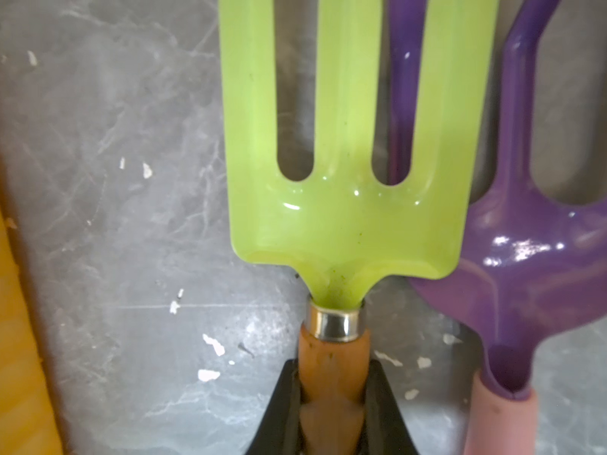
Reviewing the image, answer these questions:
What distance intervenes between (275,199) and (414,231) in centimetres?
4.1

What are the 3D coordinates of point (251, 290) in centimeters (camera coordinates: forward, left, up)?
(9.8, 1.9, -2.2)

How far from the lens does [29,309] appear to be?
0.388 ft

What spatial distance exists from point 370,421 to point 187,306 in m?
0.076

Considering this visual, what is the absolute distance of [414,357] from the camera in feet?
0.297

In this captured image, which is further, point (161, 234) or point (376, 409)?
point (161, 234)

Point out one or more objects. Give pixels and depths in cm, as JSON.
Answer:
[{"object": "green rake", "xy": [345, 220], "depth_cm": 7.3}]

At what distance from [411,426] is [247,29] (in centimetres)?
13.7

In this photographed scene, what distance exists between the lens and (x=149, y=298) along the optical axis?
0.107 m

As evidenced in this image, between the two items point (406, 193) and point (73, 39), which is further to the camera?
point (73, 39)

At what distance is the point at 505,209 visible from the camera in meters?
0.070

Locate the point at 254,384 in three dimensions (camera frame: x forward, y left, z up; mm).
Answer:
(106, 19, -59)

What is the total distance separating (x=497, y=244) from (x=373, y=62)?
0.196ft

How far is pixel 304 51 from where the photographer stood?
0.263 feet

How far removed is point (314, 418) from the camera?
7.6 cm

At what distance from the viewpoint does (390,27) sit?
0.070 metres

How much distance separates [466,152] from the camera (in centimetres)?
6.4
